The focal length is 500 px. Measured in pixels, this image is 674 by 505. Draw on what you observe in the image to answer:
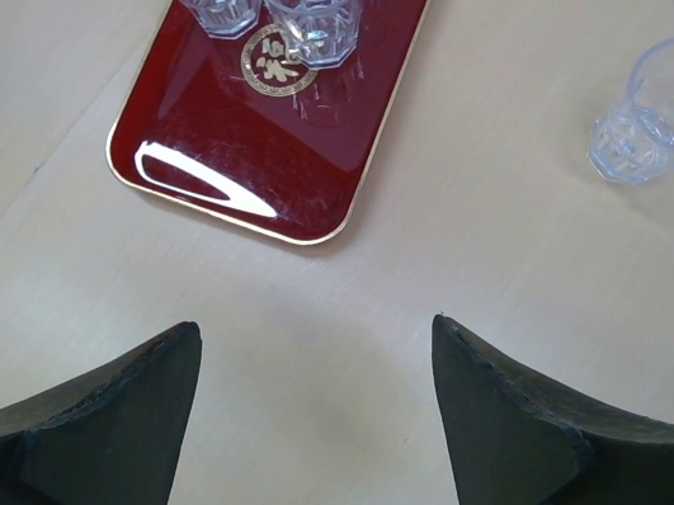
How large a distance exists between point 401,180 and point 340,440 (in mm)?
166

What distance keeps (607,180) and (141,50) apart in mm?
327

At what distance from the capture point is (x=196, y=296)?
0.320 m

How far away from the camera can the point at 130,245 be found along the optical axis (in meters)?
0.330

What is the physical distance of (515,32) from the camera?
0.339m

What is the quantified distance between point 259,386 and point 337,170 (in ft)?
0.474

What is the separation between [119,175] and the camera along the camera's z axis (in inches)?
12.64

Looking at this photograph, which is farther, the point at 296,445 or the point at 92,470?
the point at 296,445

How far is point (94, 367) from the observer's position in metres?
0.316

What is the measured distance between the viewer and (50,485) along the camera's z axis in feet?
0.228

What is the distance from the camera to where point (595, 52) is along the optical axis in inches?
13.11

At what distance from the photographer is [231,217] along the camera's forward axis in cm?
31.6

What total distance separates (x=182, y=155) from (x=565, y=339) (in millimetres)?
270

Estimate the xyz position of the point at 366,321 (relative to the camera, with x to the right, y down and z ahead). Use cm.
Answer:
(1.8, 4.3, 31.0)

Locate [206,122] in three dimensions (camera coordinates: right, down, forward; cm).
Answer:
(-8.8, -8.7, 33.9)

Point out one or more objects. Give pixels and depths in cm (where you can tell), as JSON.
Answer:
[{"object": "tray", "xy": [215, 136], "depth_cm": 33.7}, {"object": "loose glass", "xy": [667, 112]}]

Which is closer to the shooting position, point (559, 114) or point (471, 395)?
point (471, 395)

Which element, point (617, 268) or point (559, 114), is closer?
point (617, 268)
